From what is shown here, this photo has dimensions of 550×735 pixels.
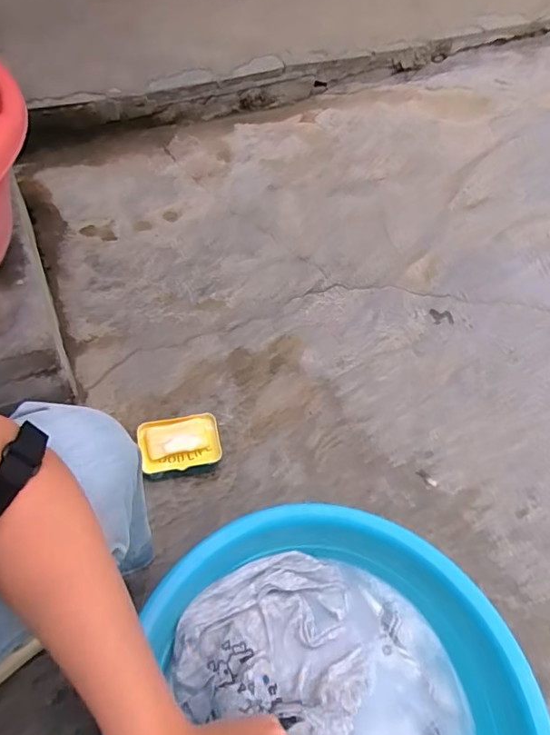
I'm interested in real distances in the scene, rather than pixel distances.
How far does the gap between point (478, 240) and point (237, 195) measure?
1.931 ft

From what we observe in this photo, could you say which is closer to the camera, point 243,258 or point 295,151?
point 243,258

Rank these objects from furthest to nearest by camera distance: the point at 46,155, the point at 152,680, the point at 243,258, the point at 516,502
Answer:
the point at 46,155 → the point at 243,258 → the point at 516,502 → the point at 152,680

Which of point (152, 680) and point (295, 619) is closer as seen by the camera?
point (152, 680)

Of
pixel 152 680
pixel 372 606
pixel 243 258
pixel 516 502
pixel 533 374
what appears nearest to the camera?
pixel 152 680

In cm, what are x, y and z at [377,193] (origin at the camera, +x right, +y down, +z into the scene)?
(25.8, -44.4, 131.6)

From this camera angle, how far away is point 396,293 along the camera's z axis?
1.134m

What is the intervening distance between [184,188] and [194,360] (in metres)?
0.512

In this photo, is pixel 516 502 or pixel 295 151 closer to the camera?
pixel 516 502

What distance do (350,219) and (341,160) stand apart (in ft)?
0.649

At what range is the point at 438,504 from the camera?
888 millimetres

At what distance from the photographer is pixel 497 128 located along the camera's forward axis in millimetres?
1510

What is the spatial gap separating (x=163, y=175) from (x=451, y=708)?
118.5 centimetres

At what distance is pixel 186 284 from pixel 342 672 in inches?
29.57

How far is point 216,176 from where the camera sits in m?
1.312

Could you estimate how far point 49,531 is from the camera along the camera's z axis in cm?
35.8

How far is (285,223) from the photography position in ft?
4.009

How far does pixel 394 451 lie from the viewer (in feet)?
3.072

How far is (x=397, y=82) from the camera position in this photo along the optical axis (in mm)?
1594

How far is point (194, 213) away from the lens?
1239 mm

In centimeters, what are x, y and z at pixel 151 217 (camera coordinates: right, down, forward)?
(-29.5, -35.8, 120.6)

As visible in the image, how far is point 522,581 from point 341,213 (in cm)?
84.6

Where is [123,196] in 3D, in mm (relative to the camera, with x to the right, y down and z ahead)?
(-375, -425, 1248)
